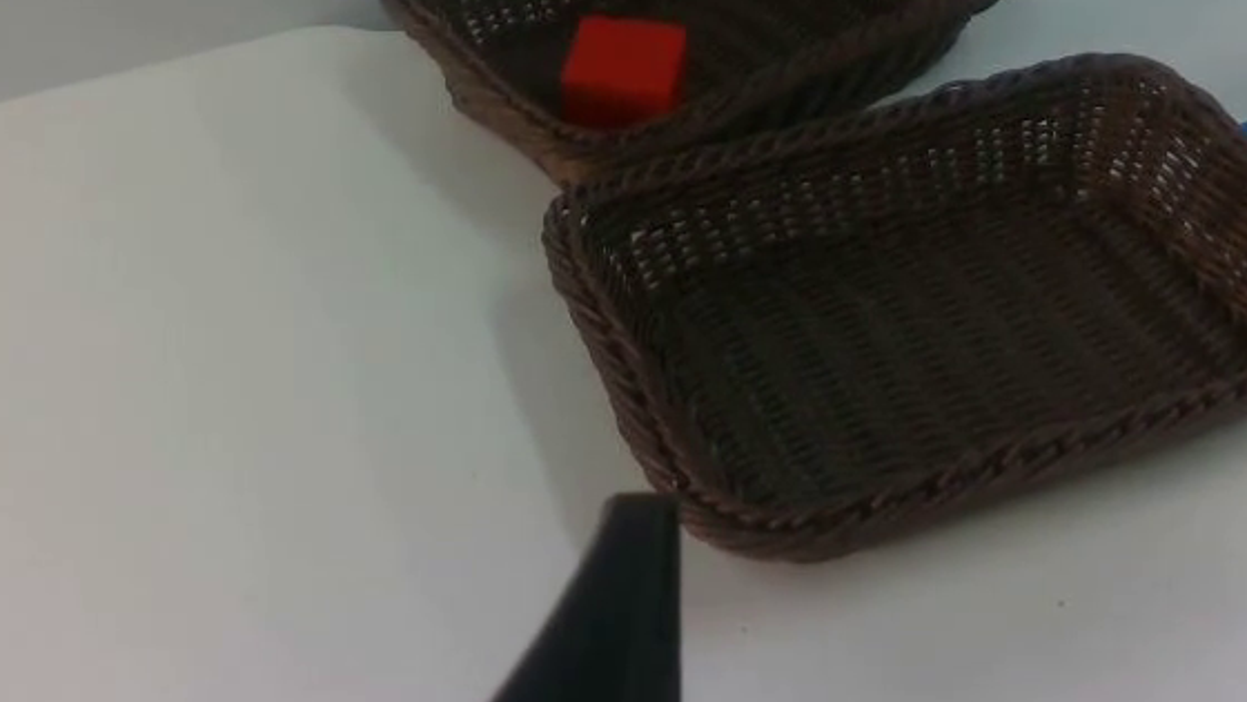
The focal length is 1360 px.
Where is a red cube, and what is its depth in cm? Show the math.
Pixel: (622, 72)
Edges: (564, 68), (680, 80)
Size in the image = √((680 - 564)² + (80 - 68)²) = 117 px
Physical size ≈ 5.1 cm
Distance = focal length × physical size / size in the image = 1360 × 5.1 / 117 = 59.3 cm
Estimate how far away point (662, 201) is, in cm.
55.7
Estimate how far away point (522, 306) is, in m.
0.588
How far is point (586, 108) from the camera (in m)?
0.606
